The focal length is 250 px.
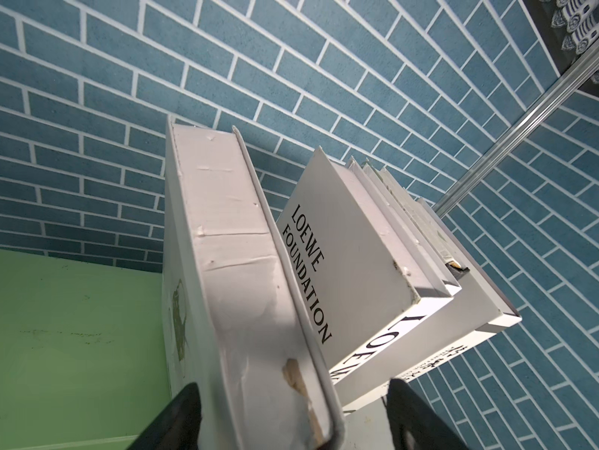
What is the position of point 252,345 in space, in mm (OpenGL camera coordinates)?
(-19, -45, -96)

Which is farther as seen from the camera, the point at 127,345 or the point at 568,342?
the point at 568,342

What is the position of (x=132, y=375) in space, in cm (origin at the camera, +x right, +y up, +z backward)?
(-19.1, -16.0, -27.0)

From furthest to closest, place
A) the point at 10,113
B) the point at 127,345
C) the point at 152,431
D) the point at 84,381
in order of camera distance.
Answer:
1. the point at 10,113
2. the point at 127,345
3. the point at 84,381
4. the point at 152,431

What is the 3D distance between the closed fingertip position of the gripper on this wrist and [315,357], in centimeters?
1.6

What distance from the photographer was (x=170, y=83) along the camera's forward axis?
0.41 metres

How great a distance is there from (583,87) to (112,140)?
999 mm

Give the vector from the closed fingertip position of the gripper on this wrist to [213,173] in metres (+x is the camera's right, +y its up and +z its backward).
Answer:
(-0.051, 0.087, -0.069)

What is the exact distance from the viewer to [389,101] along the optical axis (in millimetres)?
535

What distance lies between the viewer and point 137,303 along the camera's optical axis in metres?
0.33

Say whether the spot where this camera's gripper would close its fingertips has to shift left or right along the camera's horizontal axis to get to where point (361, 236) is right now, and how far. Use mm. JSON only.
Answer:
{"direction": "right", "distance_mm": 52}

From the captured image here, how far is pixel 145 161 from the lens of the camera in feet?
1.55

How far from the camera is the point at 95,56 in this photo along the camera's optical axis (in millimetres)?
362

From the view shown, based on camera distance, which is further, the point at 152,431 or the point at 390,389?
the point at 390,389

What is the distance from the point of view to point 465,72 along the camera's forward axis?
542 millimetres

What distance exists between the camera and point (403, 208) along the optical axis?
264mm

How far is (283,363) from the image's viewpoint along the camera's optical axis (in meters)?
0.10

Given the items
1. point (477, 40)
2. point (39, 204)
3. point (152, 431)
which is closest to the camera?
point (152, 431)

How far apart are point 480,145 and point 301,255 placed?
2.241 ft

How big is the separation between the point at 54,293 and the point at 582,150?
1005mm

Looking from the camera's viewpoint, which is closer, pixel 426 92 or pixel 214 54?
pixel 214 54

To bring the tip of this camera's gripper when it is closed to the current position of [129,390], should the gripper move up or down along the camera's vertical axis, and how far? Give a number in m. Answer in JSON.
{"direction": "down", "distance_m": 0.112}

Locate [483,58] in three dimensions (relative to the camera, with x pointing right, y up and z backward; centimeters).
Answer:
(36.4, 30.4, -53.6)

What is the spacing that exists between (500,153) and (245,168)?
79.3 cm

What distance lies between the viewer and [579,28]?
563 millimetres

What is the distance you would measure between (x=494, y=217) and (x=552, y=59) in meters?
0.34

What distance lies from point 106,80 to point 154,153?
0.12 metres
